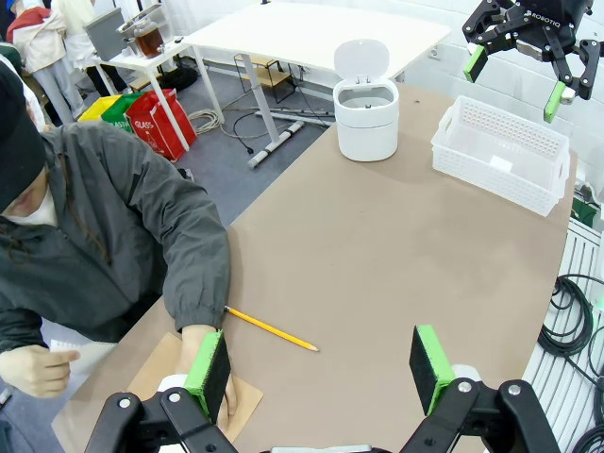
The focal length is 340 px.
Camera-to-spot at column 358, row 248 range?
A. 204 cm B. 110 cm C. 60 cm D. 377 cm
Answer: C
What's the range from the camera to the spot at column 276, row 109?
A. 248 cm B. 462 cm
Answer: A
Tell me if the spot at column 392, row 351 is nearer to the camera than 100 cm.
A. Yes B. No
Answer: A
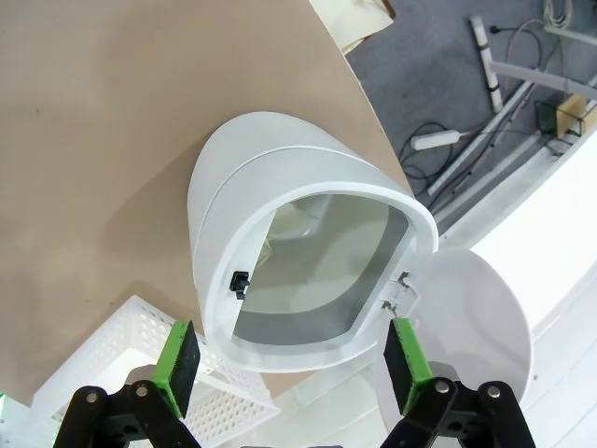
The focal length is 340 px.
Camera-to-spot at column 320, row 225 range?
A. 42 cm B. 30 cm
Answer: B
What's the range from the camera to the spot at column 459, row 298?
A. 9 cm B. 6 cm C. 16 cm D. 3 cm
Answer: C
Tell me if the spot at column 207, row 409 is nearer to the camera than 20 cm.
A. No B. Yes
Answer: A
